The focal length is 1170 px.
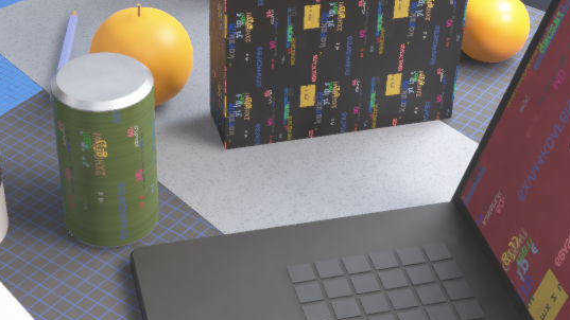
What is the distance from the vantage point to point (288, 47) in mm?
856

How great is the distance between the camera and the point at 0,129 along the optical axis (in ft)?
2.989

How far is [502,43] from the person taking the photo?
97.7 cm

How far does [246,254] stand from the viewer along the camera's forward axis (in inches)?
30.94

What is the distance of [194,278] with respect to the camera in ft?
2.513

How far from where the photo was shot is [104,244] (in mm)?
798

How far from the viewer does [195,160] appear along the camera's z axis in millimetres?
886

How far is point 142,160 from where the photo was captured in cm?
77.1

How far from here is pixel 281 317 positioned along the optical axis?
29.14 inches

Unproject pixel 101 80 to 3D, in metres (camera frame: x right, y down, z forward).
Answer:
(-0.118, -0.051, 0.752)
